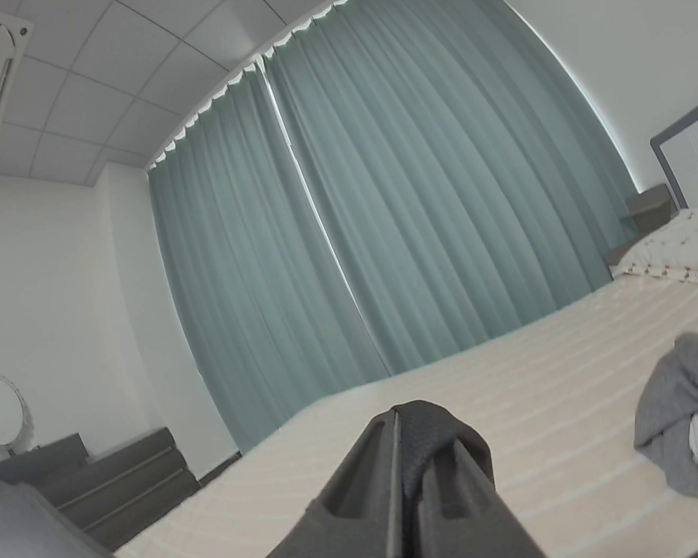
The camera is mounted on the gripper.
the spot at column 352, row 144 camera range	153.0 cm
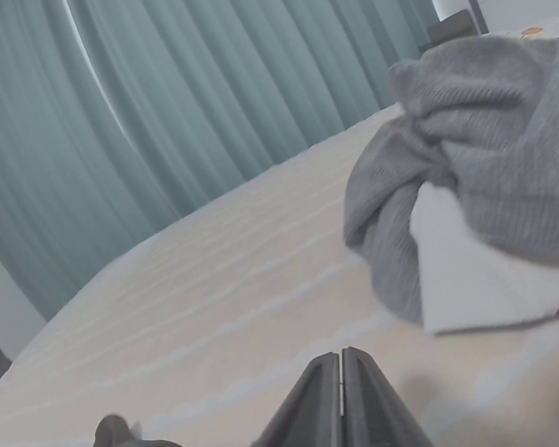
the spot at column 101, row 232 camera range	152.4 cm
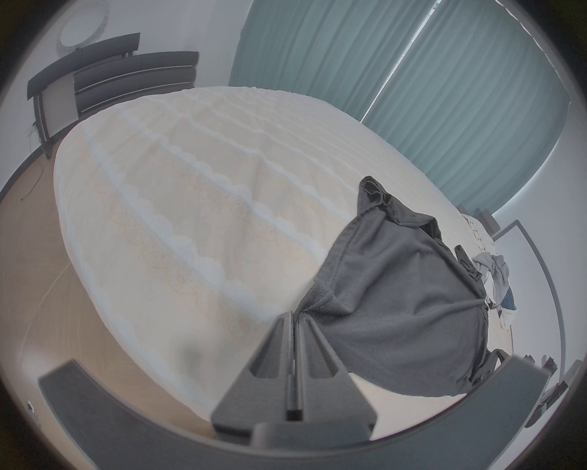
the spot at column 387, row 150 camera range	69.2 cm
